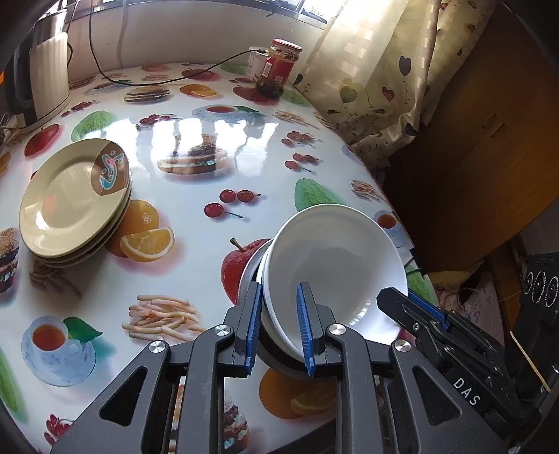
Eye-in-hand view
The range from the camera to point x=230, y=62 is 46.7 centimeters.
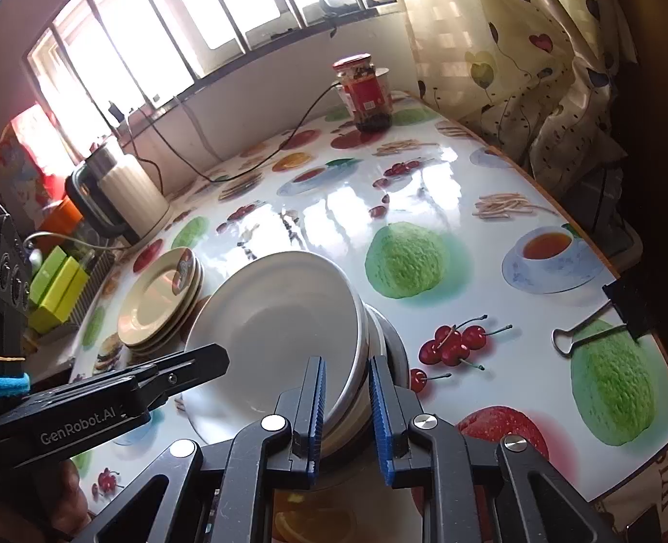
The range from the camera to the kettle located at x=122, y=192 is 47.0 centimeters.
